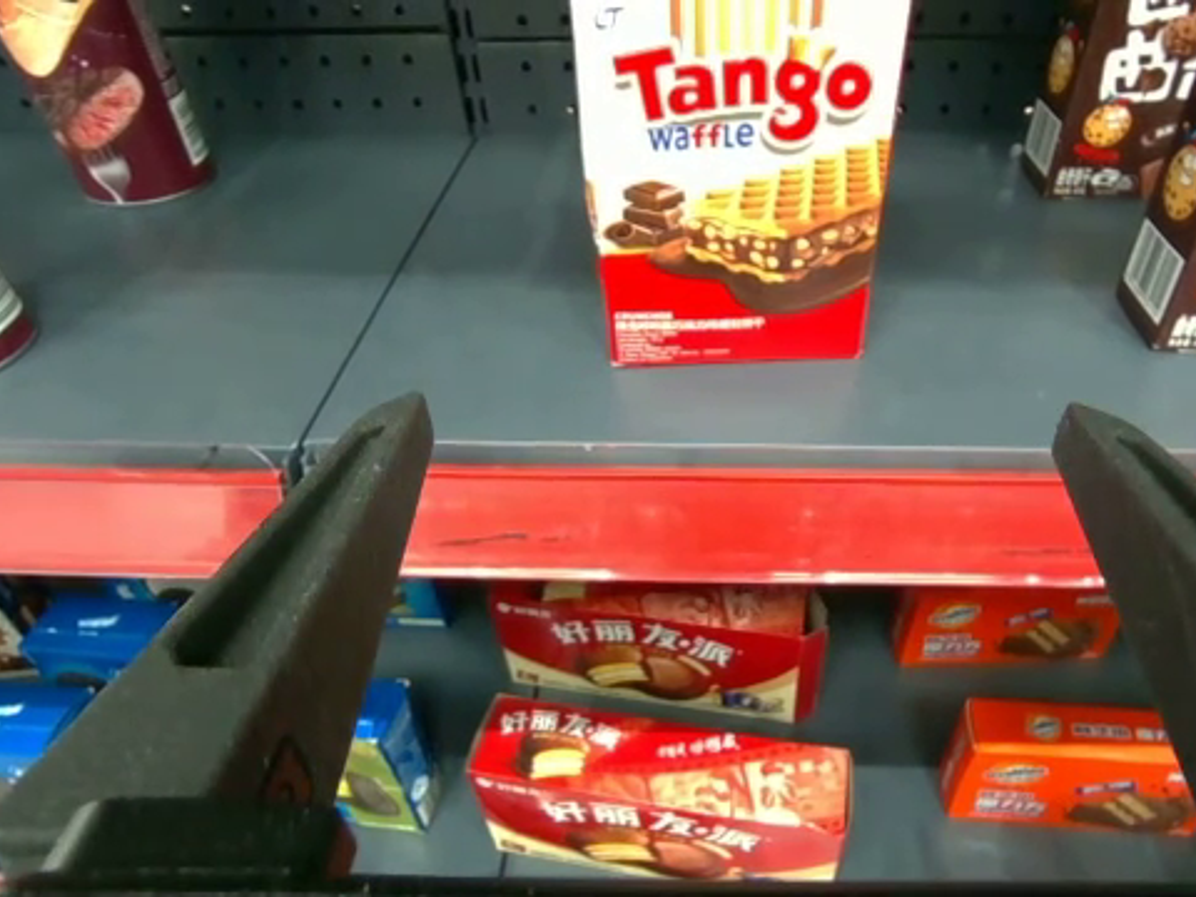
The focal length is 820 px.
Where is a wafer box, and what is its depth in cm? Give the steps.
Position in the image: (746, 175)
Edges: (586, 184), (885, 184)
Size in pixels = 885 - 586 = 299 px
Real size ≈ 10.9 cm
Depth = focal length × real size / size in pixels = 820 × 10.9 / 299 = 29.9 cm
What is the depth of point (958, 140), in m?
0.50
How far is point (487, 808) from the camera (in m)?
0.55
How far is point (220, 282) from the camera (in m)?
0.38
